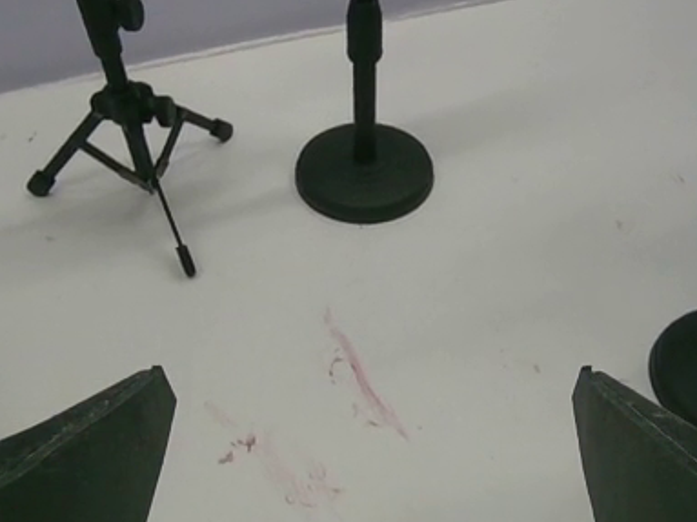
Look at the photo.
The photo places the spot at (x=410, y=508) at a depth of 38.7 cm.
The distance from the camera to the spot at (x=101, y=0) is 44.3 cm.
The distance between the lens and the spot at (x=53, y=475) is 10.3 cm.
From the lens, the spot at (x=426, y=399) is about 43.6 cm away.
